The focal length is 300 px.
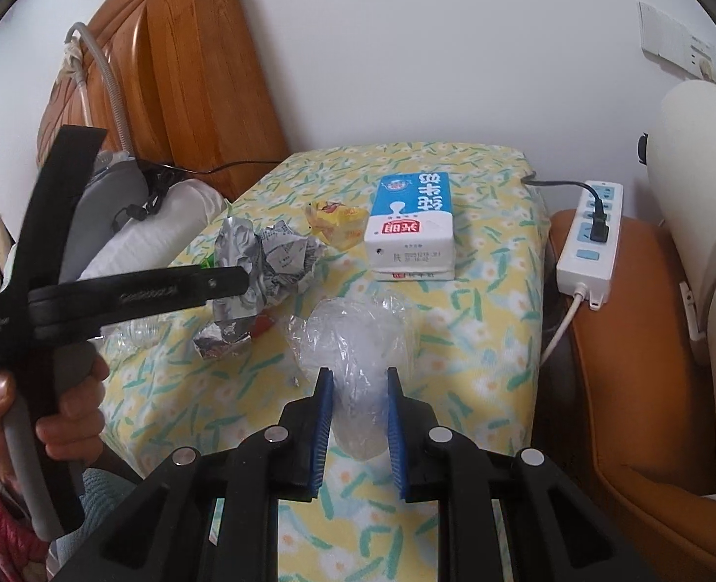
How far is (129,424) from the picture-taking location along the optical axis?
0.178m

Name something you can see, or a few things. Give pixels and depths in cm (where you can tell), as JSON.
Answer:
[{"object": "clear plastic bag", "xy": [358, 342]}, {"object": "clear bottle", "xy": [146, 329]}, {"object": "white power strip", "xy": [588, 243], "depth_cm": 23.3}]

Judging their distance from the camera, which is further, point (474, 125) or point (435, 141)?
point (435, 141)

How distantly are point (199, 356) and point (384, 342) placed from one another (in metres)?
0.171

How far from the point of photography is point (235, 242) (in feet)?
0.638

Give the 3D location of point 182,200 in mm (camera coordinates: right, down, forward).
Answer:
(-266, -140, 391)

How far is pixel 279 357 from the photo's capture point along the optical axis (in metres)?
0.203

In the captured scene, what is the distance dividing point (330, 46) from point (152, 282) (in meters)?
0.474

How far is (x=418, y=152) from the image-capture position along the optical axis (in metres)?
0.397

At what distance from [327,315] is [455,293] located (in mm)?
111

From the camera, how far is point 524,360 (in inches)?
6.38

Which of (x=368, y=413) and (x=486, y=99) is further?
(x=486, y=99)

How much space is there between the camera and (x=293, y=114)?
0.488 meters

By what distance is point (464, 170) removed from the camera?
0.336 m

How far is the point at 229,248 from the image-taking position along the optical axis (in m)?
0.192

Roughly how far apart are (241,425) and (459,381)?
0.137 meters

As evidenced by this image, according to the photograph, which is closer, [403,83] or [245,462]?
[245,462]

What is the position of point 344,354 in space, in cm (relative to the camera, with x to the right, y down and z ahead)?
(-0.6, 2.6, 12.3)
